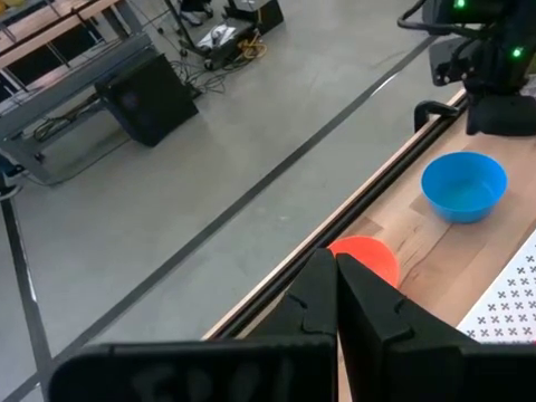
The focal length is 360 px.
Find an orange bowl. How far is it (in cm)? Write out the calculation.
Pixel: (363, 247)
Opposite edges: (340, 239), (398, 270)
Span in pixels = √((398 - 340)² + (270 - 239)²) = 66 px
True span ≈ 9.4 cm
Depth = focal length × true span / span in pixels = 360 × 9.4 / 66 = 51.3 cm
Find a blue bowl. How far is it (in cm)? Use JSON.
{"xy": [465, 180], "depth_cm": 58.1}
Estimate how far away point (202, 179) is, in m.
2.20
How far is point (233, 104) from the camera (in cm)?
265.3
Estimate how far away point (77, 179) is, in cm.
260.8
